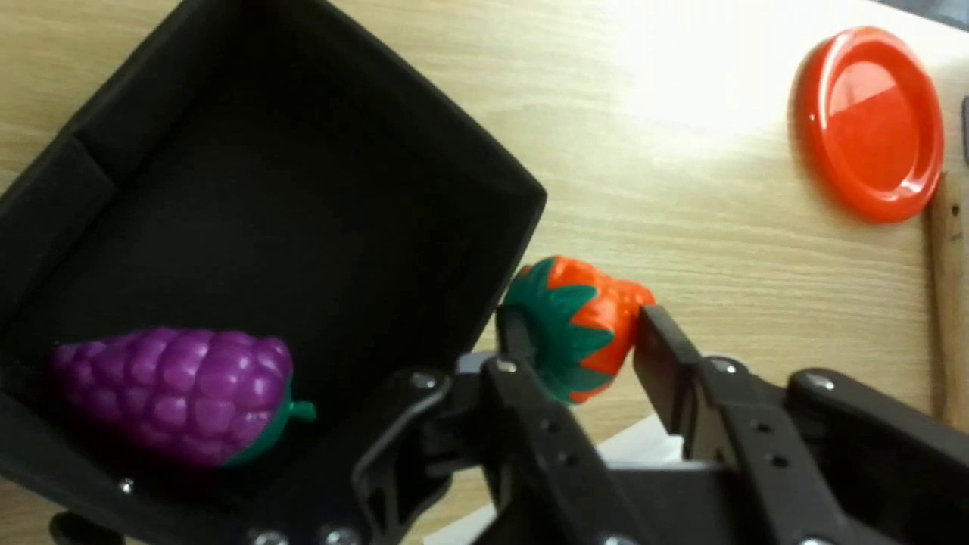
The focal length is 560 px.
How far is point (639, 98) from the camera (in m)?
0.312
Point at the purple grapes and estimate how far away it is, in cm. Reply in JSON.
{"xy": [179, 393], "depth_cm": 17.5}
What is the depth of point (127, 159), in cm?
19.5
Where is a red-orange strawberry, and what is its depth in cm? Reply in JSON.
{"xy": [560, 325], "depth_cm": 15.6}
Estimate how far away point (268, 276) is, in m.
0.229
